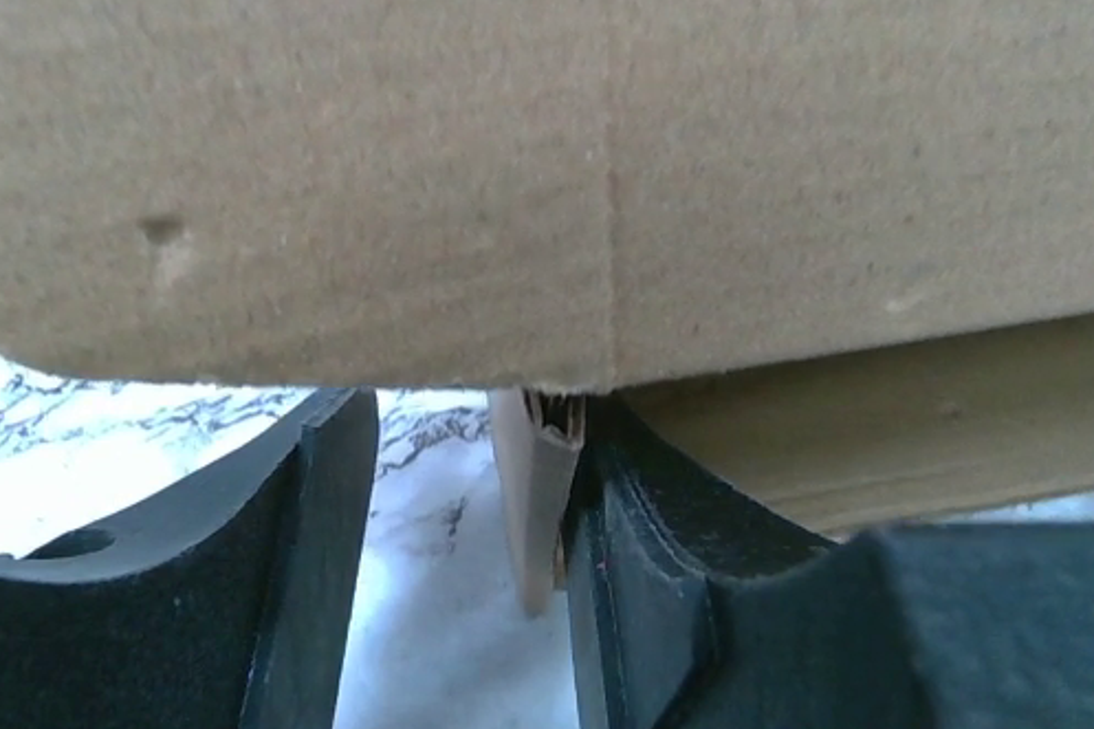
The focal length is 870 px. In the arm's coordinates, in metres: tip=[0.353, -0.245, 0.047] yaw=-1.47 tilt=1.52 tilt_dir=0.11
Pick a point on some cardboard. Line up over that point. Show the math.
Cardboard: pixel (569, 64)
Spot straight below the gripper: (474, 468)
Error right in the image ≈ 0.014 m
Error up in the image ≈ -0.021 m (measured in the arm's xy plane; from this camera angle, the point appears above the landing spot)
Image right, in the arm's axes = (cos(yaw), sin(yaw)) = (cos(-1.47), sin(-1.47)) = (0.101, -0.995)
Image up, in the arm's axes = (-sin(yaw), cos(yaw)) = (0.995, 0.101)
Move = error right × image right + error up × image up = 0.014 × (0.101, -0.995) + (-0.021) × (0.995, 0.101) = (-0.019, -0.016) m
Target = tip + move = (0.353, -0.245) + (-0.019, -0.016) = (0.334, -0.261) m
Distance to move = √((-0.019)² + (-0.016)²) = 0.025 m
Lined up to begin with (within 0.02 m)? 0.025 ≥ 0.02, so no
